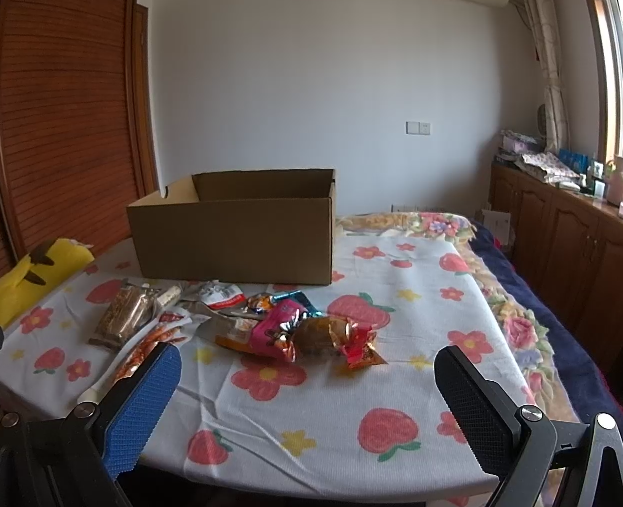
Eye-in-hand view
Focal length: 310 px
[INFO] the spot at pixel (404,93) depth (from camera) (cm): 180
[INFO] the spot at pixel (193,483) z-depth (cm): 18
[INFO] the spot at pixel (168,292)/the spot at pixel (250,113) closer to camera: spot at pixel (168,292)
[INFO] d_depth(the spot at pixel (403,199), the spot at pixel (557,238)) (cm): 91
